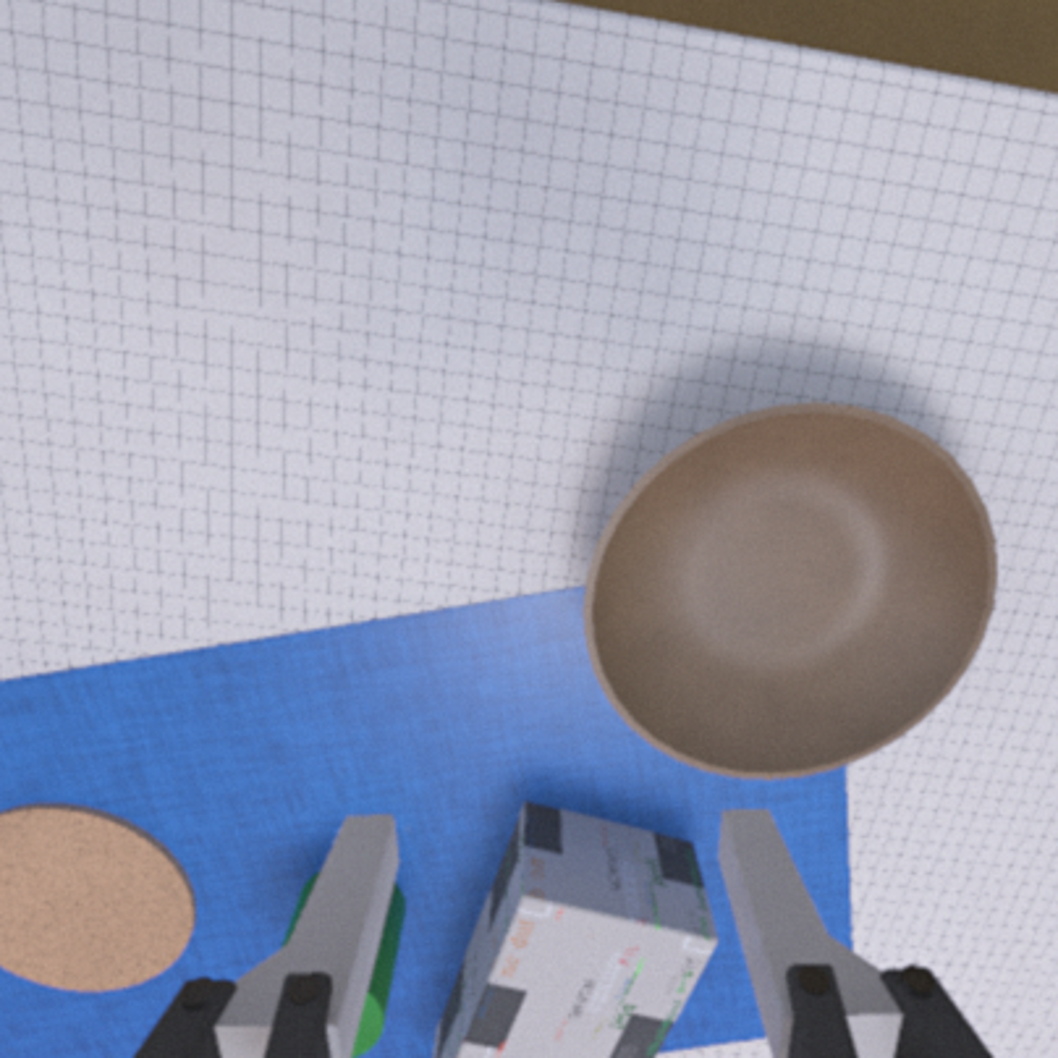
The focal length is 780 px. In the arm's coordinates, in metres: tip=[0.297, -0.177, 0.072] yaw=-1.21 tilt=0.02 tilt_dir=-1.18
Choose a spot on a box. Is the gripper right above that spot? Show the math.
Box: pixel (566, 988)
Spot straight below the gripper: (548, 553)
Error right in the picture ~ 0.004 m
Error up in the picture ~ -0.156 m
Picture right, in the arm's axes = (cos(yaw), sin(yaw)) = (cos(-1.21), sin(-1.21)) = (0.353, -0.936)
Picture up, in the arm's axes = (-sin(yaw), cos(yaw)) = (0.936, 0.353)
Move = error right * picture right + error up * picture up = 0.004 * (0.353, -0.936) + (-0.156) * (0.936, 0.353) = (-0.145, -0.059) m
New position = tip + move = (0.297, -0.177) + (-0.145, -0.059) = (0.152, -0.236) m
Length of the move = sqrt((-0.145)**2 + (-0.059)**2) = 0.157 m
Lined up (within 0.02 m)? 0.157 >= 0.02, so no
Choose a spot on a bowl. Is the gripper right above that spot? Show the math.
Bowl: pixel (789, 590)
Spot straight below the gripper: (548, 553)
Error right in the picture ~ 0.090 m
Error up in the picture ~ -0.015 m
Picture right, in the arm's axes = (cos(yaw), sin(yaw)) = (cos(-1.21), sin(-1.21)) = (0.353, -0.936)
Picture up, in the arm's axes = (-sin(yaw), cos(yaw)) = (0.936, 0.353)
Move = error right * picture right + error up * picture up = 0.090 * (0.353, -0.936) + (-0.015) * (0.936, 0.353) = (0.018, -0.090) m
New position = tip + move = (0.297, -0.177) + (0.018, -0.090) = (0.315, -0.267) m
Length of the move = sqrt(0.018**2 + (-0.090)**2) = 0.092 m
Lined up (within 0.02 m)? 0.092 >= 0.02, so no
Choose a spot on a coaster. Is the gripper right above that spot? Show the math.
Coaster: pixel (72, 896)
Spot straight below the gripper: (548, 553)
Error right in the picture ~ -0.205 m
Error up in the picture ~ -0.152 m
Picture right, in the arm's axes = (cos(yaw), sin(yaw)) = (cos(-1.21), sin(-1.21)) = (0.353, -0.936)
Picture up, in the arm's axes = (-sin(yaw), cos(yaw)) = (0.936, 0.353)
Move = error right * picture right + error up * picture up = -0.205 * (0.353, -0.936) + (-0.152) * (0.936, 0.353) = (-0.215, 0.138) m
New position = tip + move = (0.297, -0.177) + (-0.215, 0.138) = (0.082, -0.039) m
Length of the move = sqrt((-0.215)**2 + 0.138**2) = 0.255 m
Lined up (within 0.02 m)? 0.255 >= 0.02, so no
